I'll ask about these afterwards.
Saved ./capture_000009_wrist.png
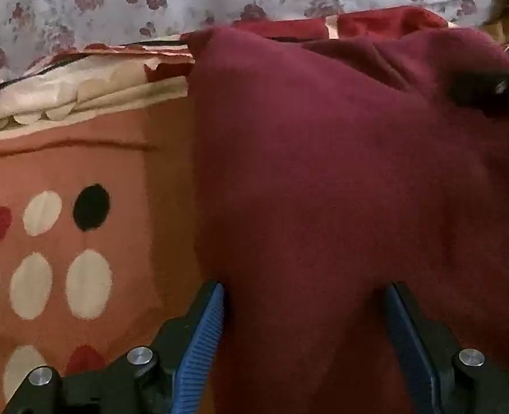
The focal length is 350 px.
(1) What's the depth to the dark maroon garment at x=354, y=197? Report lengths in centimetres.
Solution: 13 cm
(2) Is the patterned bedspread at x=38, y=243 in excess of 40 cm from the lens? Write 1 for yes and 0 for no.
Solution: 0
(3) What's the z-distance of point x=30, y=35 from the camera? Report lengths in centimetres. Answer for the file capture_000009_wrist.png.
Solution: 25 cm
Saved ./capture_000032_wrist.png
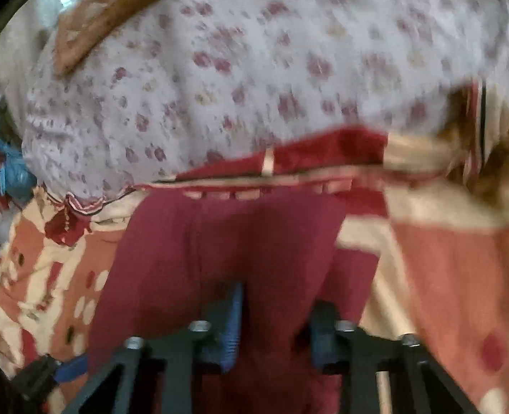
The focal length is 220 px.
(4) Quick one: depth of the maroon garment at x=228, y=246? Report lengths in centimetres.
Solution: 14 cm
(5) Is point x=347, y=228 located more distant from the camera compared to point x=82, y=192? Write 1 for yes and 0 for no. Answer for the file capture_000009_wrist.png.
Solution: 0
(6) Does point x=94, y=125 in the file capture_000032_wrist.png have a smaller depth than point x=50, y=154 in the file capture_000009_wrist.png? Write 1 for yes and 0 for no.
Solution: 0
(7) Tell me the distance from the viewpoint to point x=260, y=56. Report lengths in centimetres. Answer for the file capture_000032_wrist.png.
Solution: 22 cm
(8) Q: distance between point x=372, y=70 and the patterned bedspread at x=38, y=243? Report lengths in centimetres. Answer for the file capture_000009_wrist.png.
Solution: 21 cm
